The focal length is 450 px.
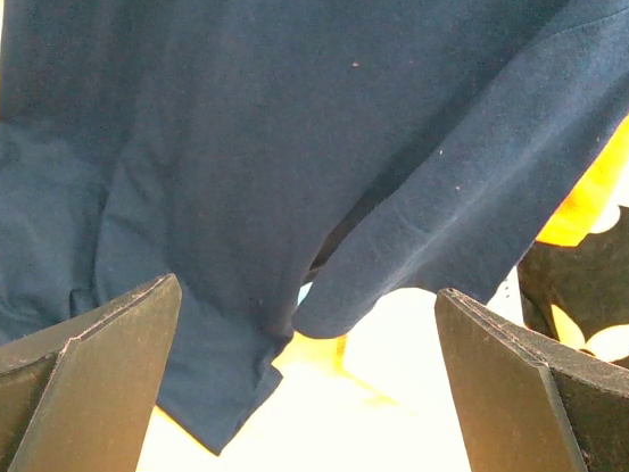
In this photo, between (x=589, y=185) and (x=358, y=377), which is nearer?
(x=589, y=185)

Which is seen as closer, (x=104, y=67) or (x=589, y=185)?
(x=589, y=185)

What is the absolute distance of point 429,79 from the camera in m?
0.216

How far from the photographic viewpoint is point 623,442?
6.1 centimetres

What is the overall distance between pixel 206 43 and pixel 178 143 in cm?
8.7

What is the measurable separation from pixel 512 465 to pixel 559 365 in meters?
0.026

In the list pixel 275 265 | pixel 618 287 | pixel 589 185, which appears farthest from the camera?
pixel 618 287

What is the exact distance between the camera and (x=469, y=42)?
0.199 meters

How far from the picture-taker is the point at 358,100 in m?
0.242

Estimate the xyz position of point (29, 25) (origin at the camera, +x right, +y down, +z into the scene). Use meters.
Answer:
(-0.225, -0.165, 0.342)

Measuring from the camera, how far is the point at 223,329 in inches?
16.21

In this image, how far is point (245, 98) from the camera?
0.936ft

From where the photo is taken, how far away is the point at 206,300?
0.409 metres

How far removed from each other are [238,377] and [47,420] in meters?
0.349

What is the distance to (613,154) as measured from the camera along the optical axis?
0.237m

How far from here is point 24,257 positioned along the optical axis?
356 mm

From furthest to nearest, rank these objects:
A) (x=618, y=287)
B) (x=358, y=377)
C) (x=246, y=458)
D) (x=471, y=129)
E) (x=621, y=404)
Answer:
(x=618, y=287) → (x=358, y=377) → (x=246, y=458) → (x=471, y=129) → (x=621, y=404)

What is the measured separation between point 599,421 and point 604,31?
157mm

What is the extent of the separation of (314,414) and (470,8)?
0.381 metres

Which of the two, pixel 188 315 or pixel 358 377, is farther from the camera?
pixel 358 377

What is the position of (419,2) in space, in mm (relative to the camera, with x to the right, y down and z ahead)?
(48, -107, 204)

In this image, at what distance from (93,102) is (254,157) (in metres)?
0.177

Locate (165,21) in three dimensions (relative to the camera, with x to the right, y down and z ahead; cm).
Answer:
(-10.3, -14.8, 30.3)
